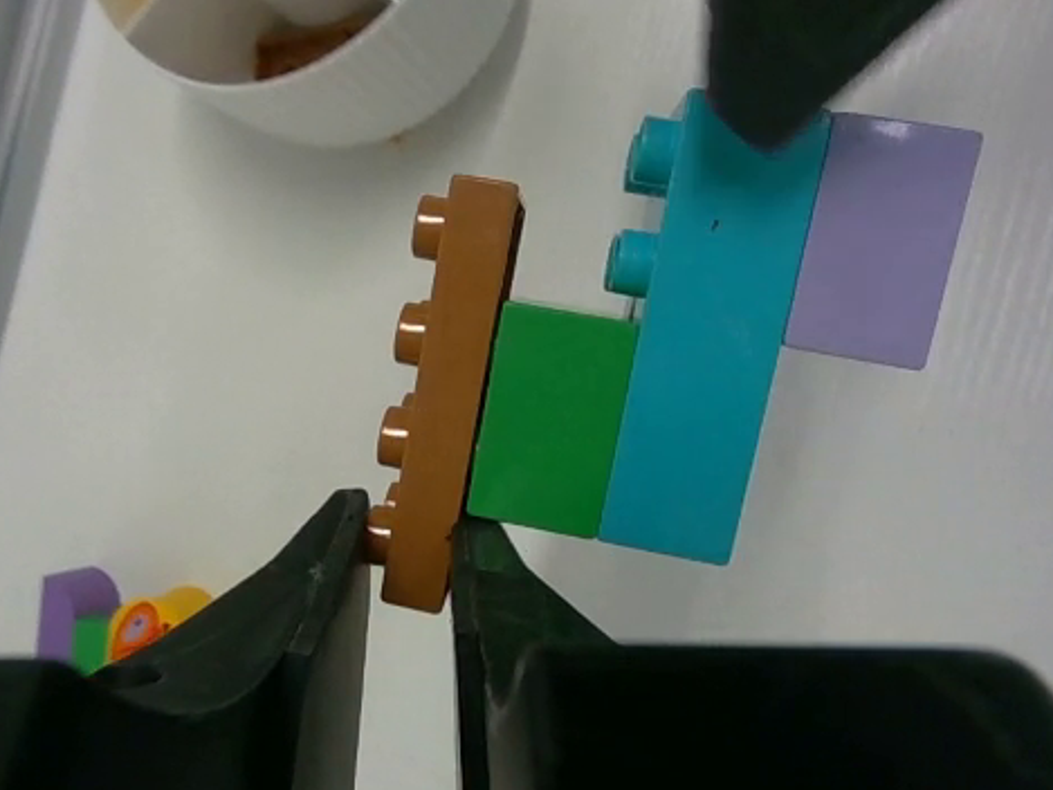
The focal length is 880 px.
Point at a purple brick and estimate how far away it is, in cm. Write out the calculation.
Position in the image: (881, 241)
Opposite edges: (858, 360), (908, 121)
Size in pixels = √((908 − 858)² + (360 − 121)²) = 244 px
Actual size ≈ 3.1 cm
Depth = focal length × actual size ÷ size in pixels = 880 × 3.1 ÷ 244 = 11.2 cm
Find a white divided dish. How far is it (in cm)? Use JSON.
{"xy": [391, 61], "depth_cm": 28.9}
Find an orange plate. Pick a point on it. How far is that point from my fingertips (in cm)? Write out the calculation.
Where the fingertips would meet: pixel (406, 516), depth ≈ 14.9 cm
Orange plate: pixel (459, 387), depth ≈ 12.3 cm
Ahead = object depth − fingertip depth = 12.3 − 14.9 = -2.6 cm
Right of the fingertips ≈ 0.8 cm
Down from the fingertips ≈ -2.1 cm
Straight-line distance = √(ahead² + right² + down²) = √((-2.6)² + 0.8² + (-2.1)²) = 3.4 cm
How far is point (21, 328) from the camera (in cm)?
43.5
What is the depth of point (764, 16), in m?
0.10
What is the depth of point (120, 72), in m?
0.42
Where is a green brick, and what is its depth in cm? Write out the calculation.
Position in the image: (553, 420)
Opposite edges: (531, 526), (571, 312)
Size in pixels = √((571 − 531)² + (526 − 312)²) = 218 px
Actual size ≈ 3.0 cm
Depth = focal length × actual size ÷ size in pixels = 880 × 3.0 ÷ 218 = 12.1 cm
